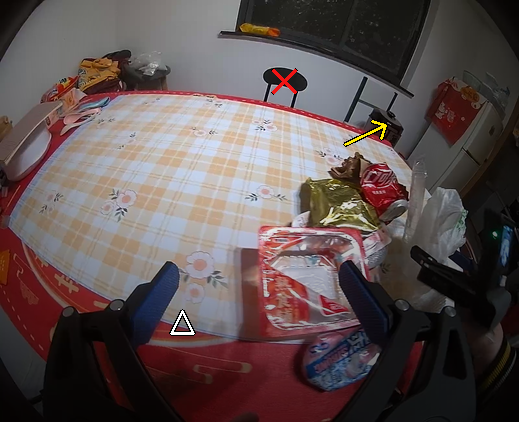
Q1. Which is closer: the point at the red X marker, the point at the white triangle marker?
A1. I'd say the point at the white triangle marker.

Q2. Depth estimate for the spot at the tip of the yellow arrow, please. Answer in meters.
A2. Roughly 1.059 metres.

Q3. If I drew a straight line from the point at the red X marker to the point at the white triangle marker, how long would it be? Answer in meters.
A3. Somewhere around 1.131 metres.

